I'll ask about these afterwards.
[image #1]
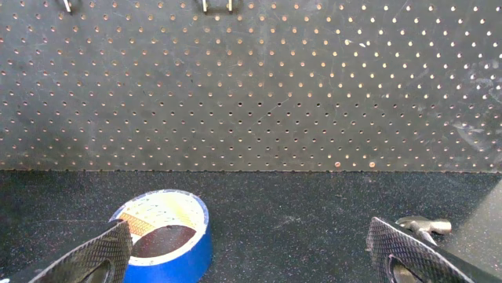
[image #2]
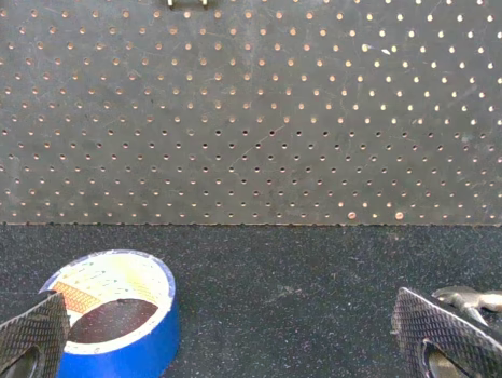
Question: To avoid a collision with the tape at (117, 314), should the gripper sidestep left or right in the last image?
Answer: right

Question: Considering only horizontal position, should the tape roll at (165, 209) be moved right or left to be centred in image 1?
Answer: right

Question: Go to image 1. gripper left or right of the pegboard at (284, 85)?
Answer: left

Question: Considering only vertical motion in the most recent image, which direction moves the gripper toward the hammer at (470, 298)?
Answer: down

